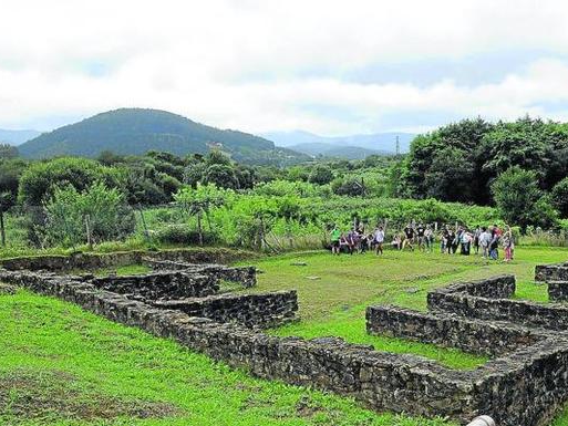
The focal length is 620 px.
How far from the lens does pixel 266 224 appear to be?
35.6m

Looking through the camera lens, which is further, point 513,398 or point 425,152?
point 425,152

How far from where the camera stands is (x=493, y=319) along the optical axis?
16.7m

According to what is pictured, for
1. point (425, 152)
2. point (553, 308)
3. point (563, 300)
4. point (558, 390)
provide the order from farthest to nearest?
point (425, 152)
point (563, 300)
point (553, 308)
point (558, 390)

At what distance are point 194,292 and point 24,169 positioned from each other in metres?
52.4

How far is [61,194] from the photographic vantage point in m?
36.2

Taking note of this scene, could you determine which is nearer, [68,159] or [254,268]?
[254,268]

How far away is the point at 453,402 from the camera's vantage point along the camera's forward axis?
865cm

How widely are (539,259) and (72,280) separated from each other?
78.1ft

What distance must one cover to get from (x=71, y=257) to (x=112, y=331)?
16339 millimetres

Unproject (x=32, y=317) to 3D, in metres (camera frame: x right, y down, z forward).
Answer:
(-5.72, 2.37, 14.30)

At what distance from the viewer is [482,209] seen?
51256 millimetres

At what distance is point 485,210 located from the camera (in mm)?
50473

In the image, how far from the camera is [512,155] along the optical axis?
58625 millimetres

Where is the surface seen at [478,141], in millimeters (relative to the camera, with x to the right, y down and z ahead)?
(21426, -7912, 67486)

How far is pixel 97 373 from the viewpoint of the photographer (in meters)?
10.4

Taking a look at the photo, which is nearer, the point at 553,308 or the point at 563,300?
the point at 553,308

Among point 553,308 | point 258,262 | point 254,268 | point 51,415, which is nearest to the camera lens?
point 51,415

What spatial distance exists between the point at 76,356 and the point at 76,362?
46cm

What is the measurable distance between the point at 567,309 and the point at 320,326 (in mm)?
6392

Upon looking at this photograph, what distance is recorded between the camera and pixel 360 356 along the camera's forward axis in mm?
9880

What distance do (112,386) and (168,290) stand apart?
1193 cm

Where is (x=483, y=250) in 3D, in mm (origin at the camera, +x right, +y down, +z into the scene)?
(10564, 1996, 32528)
